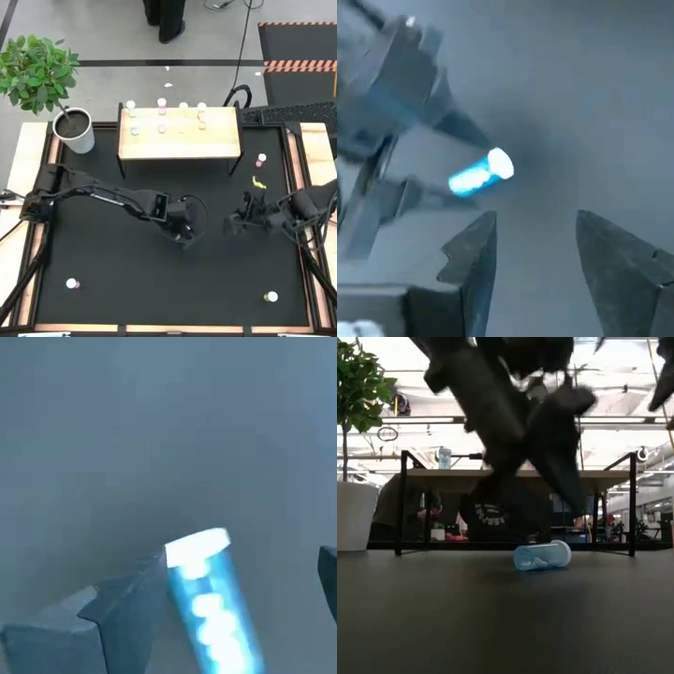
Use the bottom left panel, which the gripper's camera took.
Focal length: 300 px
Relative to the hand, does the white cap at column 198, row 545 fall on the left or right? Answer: Left.
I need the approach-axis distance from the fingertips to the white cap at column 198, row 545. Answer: About 0.014 m.
